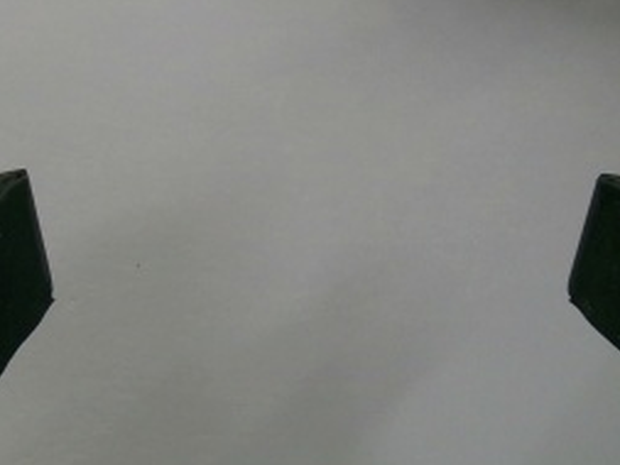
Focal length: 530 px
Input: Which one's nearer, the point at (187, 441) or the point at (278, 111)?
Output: The point at (187, 441).
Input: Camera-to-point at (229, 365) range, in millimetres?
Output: Roughly 175 mm.
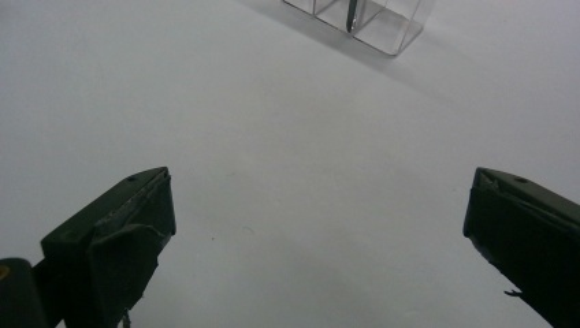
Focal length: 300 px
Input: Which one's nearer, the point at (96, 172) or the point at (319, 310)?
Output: The point at (319, 310).
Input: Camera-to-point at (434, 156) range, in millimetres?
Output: Roughly 202 mm.
